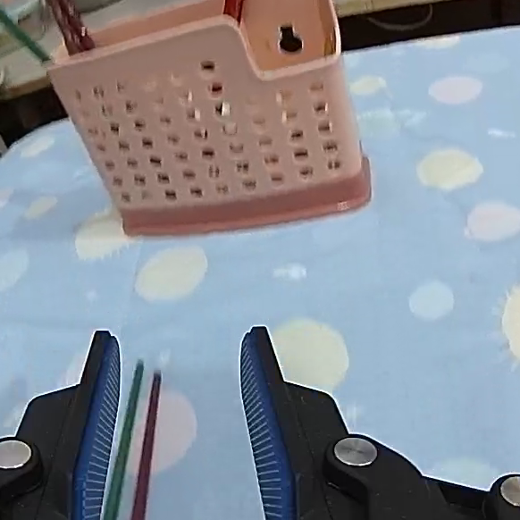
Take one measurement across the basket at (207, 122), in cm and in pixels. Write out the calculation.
Physical span ≈ 15.8 cm
Edge pixels: (183, 4), (232, 229)
Span in pixels = √((232 − 183)² + (229 − 4)²) = 230 px
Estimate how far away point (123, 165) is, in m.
0.38
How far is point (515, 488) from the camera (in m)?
0.06
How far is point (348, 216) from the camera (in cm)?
34.9
